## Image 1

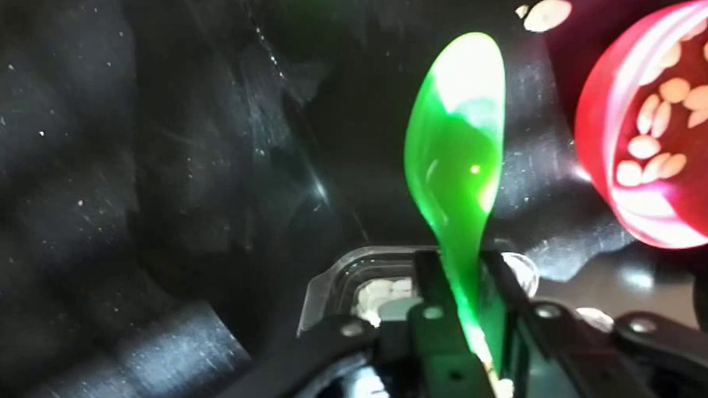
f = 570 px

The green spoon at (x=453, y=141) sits 157 millimetres from the camera.
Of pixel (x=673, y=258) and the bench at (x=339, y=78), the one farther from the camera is pixel (x=673, y=258).
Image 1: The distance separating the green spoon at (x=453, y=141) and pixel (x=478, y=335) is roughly 55 millimetres.
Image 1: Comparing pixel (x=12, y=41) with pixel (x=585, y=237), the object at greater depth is pixel (x=585, y=237).
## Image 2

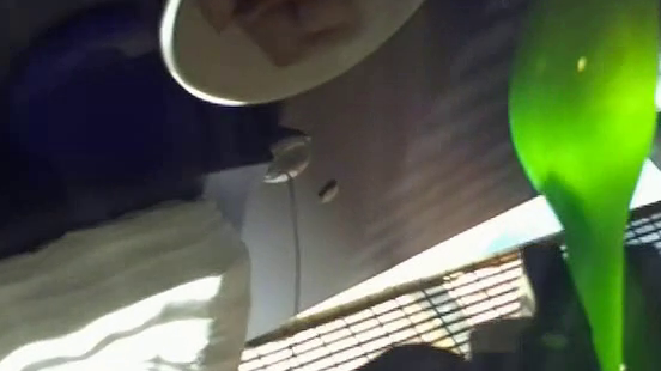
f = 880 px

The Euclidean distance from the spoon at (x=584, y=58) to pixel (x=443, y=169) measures 547 millimetres.
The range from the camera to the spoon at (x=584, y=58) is 149 millimetres.
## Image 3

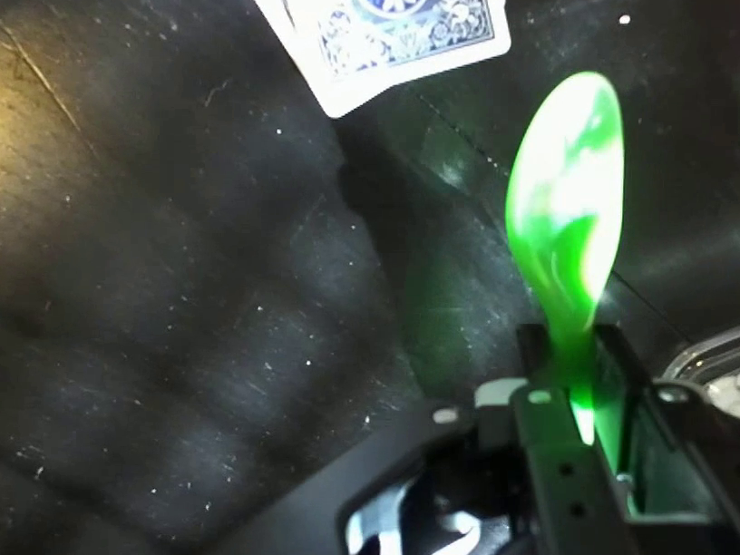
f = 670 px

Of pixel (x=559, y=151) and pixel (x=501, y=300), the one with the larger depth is pixel (x=501, y=300).
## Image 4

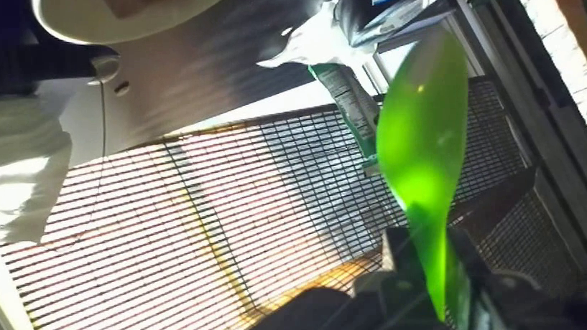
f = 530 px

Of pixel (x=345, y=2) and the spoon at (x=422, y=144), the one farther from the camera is pixel (x=345, y=2).
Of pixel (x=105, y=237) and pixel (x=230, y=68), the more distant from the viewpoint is pixel (x=105, y=237).
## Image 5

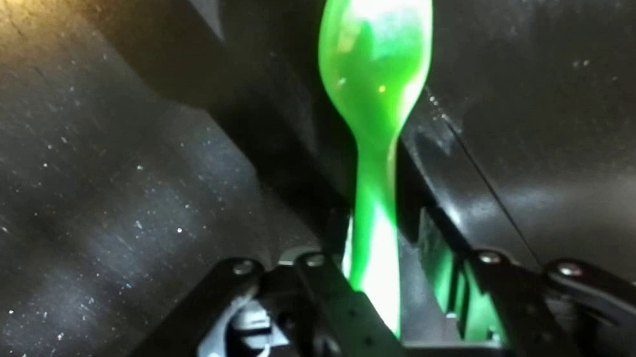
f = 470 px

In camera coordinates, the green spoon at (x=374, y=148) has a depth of 140 millimetres.
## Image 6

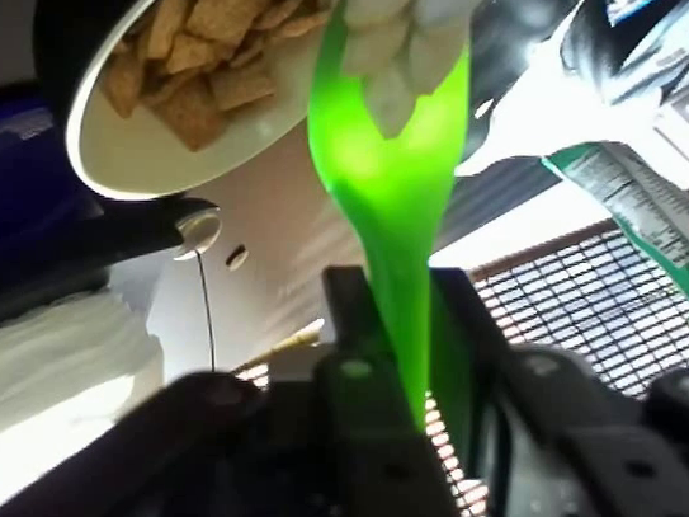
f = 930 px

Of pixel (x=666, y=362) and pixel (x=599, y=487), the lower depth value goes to pixel (x=599, y=487).
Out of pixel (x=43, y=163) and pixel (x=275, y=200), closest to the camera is pixel (x=43, y=163).
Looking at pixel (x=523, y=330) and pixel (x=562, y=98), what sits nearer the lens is pixel (x=562, y=98).
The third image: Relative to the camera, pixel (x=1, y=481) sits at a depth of 237 millimetres.
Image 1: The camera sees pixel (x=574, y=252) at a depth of 331 millimetres.
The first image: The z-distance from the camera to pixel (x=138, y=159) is 243 millimetres.
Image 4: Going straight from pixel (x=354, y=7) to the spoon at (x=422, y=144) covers 462 millimetres.
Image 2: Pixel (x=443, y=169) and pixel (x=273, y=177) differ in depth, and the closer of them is pixel (x=273, y=177).
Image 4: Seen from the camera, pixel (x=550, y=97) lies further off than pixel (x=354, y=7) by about 1421 millimetres.
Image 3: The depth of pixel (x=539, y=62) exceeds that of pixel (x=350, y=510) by 117 millimetres.
